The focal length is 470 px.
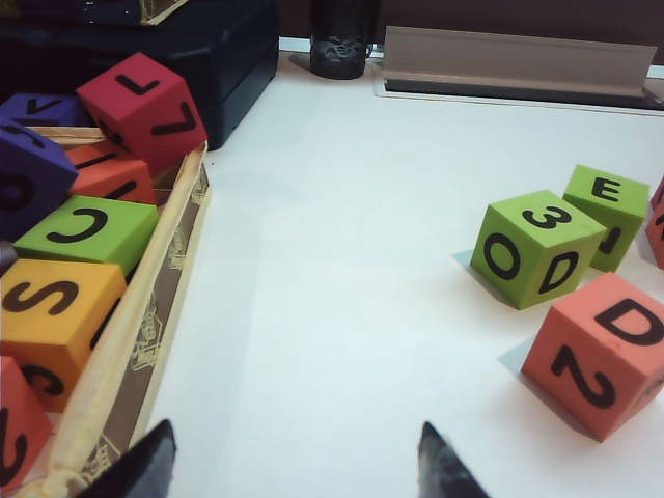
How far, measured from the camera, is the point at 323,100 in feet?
1.807

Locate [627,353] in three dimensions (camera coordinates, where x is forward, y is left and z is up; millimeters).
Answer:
(205, -124, -45)

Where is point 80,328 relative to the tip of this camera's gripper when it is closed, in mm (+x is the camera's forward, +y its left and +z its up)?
(101, 98, 6)

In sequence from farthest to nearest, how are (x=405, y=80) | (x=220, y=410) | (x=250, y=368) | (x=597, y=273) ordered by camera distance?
(x=405, y=80) → (x=597, y=273) → (x=250, y=368) → (x=220, y=410)

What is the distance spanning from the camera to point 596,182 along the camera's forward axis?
1.091ft

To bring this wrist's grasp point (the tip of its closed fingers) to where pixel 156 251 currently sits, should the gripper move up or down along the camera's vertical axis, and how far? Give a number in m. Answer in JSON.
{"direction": "up", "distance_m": 0.037}

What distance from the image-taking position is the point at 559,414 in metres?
0.238

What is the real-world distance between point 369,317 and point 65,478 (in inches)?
6.81

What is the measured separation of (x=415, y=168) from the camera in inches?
17.10

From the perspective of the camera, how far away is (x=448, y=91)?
0.603 m

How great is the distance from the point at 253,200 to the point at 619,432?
28.1 centimetres

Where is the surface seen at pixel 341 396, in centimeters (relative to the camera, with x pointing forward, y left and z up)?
(23.7, 0.0, -7.4)

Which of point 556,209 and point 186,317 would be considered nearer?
point 186,317

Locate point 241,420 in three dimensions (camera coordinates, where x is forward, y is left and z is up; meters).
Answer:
(0.223, 0.047, -0.080)

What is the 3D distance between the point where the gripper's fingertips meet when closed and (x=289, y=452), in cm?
13.0

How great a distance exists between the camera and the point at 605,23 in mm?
652

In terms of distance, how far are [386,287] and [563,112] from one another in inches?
16.14

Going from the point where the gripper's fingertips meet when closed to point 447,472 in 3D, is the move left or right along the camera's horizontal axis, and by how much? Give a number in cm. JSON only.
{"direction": "right", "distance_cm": 2.8}

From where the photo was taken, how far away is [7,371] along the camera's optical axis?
17.5 cm

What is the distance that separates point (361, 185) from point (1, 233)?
0.835 ft

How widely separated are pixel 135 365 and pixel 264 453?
0.070 metres

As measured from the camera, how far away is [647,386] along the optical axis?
20.4cm

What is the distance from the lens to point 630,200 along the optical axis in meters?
0.315

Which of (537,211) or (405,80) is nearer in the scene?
(537,211)

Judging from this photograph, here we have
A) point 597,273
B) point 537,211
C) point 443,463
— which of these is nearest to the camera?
point 443,463

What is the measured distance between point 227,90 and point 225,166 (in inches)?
2.69

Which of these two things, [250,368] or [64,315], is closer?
[64,315]
